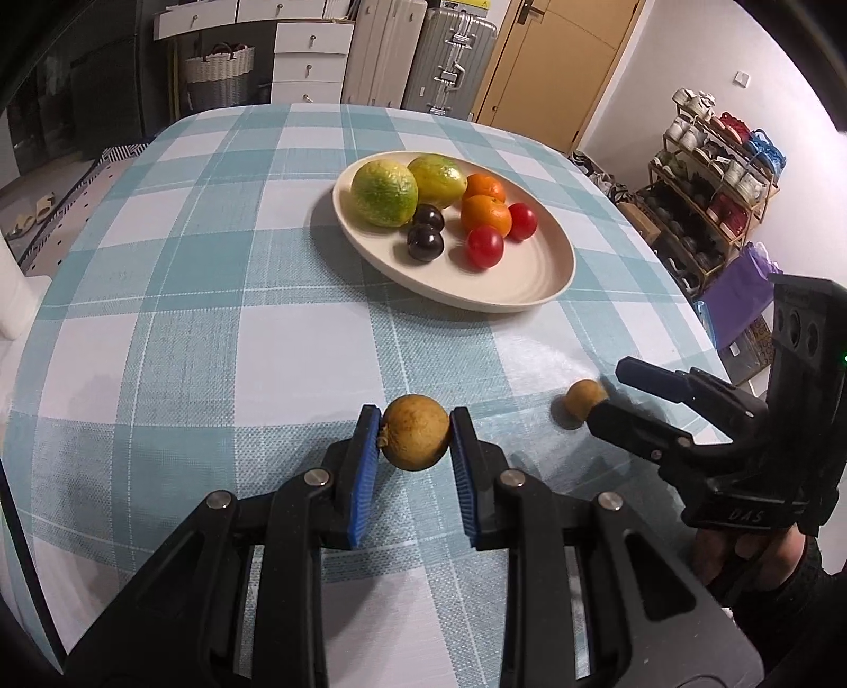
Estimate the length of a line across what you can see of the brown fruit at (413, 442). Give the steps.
Physical size: about 2.8 cm
Opposite edges: (407, 471), (424, 395)
Apparent size = sqrt((424 - 407)^2 + (471 - 395)^2) = 78 px
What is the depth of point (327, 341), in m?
0.17
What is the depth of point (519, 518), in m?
0.07
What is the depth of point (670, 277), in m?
0.35
